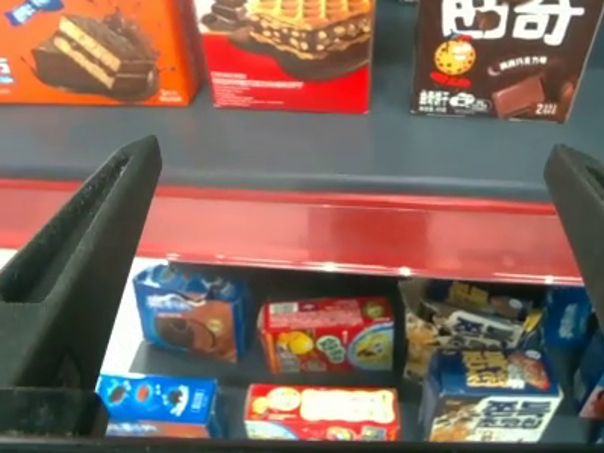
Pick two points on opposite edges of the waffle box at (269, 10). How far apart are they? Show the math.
Physical span ≈ 9.7 cm
Edges: (194, 10), (374, 10)
Span in pixels = 374 − 194 = 180 px
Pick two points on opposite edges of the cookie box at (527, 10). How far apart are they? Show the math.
Physical span ≈ 9.2 cm
Edges: (417, 3), (602, 16)
Span in pixels = √((602 − 417)² + (16 − 3)²) = 185 px
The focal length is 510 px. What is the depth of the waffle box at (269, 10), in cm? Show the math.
Distance = focal length × physical span / span in pixels = 510 × 9.7 / 180 = 27.5 cm
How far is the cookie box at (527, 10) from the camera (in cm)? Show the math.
Distance = focal length × physical span / span in pixels = 510 × 9.2 / 185 = 25.4 cm
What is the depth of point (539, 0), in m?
0.252
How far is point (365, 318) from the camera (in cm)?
56.6
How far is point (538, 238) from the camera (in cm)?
24.8
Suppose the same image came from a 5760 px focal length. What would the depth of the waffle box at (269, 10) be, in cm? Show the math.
Distance = focal length × physical span / span in pixels = 5760 × 9.7 / 180 = 310.4 cm
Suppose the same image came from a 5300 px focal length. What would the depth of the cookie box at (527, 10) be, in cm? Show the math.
Distance = focal length × physical span / span in pixels = 5300 × 9.2 / 185 = 263.6 cm
